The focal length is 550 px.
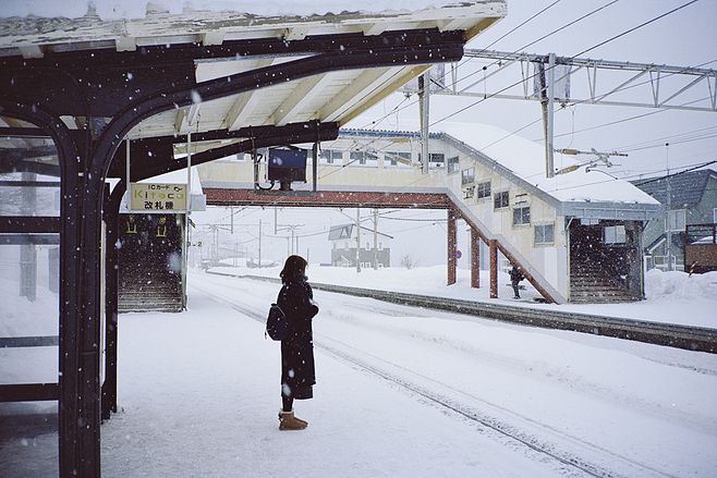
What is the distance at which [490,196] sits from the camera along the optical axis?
27.7 m

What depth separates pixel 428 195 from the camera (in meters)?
31.7

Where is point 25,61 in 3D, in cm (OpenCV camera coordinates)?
(-220, -117, 365)

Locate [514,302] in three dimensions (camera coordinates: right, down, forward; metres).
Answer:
(6.92, 2.80, 24.42)

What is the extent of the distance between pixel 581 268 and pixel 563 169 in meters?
4.48

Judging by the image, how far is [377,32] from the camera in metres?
4.25

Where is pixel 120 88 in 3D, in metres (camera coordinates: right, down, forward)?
(-1.67, -1.06, 3.88)

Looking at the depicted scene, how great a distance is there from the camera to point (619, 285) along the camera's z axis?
2469cm

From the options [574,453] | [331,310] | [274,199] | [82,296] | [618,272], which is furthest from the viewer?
[274,199]

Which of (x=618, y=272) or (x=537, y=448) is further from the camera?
(x=618, y=272)

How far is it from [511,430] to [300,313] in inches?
100

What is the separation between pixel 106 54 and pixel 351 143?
86.8 feet

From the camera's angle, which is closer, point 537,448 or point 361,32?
point 361,32

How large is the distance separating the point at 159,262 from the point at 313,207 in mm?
15947

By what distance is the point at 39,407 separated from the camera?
6.47m

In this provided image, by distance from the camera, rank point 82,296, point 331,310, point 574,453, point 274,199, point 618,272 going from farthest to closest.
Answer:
point 274,199 > point 618,272 > point 331,310 > point 574,453 > point 82,296

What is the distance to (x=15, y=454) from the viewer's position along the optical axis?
5.00 meters

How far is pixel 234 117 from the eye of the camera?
20.7 feet

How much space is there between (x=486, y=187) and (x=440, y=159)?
455 centimetres

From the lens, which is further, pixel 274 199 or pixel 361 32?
pixel 274 199

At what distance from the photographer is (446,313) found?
19.0 metres

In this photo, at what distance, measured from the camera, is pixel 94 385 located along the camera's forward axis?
3.75 m

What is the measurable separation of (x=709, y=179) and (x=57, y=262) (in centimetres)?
5227
